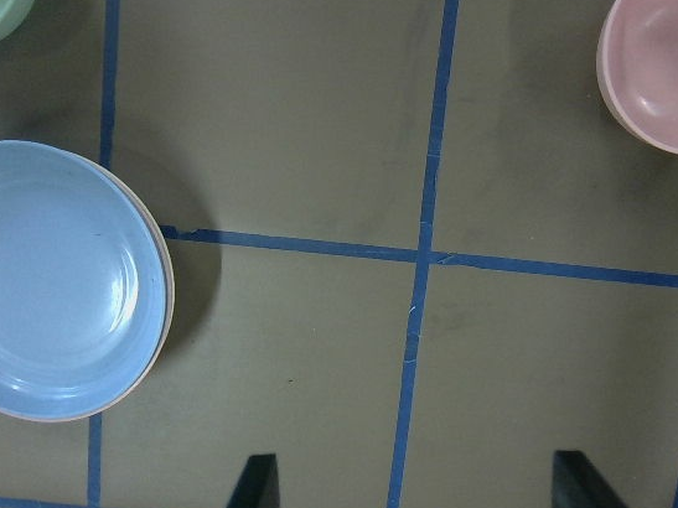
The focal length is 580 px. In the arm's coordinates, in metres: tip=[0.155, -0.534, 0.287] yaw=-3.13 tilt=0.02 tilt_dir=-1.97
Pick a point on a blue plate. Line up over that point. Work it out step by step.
Blue plate: at (72, 274)
Going straight down, the gripper lands at: (383, 310)
Gap right in the image ≈ -0.235 m
Gap up in the image ≈ 0.036 m
Image right, in the arm's axes = (cos(yaw), sin(yaw)) = (cos(-3.13), sin(-3.13)) = (-1.000, -0.012)
Image up, in the arm's axes = (-sin(yaw), cos(yaw)) = (0.012, -1.000)
Move = gap right · image right + gap up · image up = -0.235 · (-1.000, -0.012) + 0.036 · (0.012, -1.000) = (0.235, -0.033) m
Goal = tip + move = (0.155, -0.534) + (0.235, -0.033) = (0.390, -0.567) m
Length of the move = √(0.235² + (-0.033)²) = 0.237 m
Lined up before the move (within 0.02 m)? 0.237 ≥ 0.02, so no
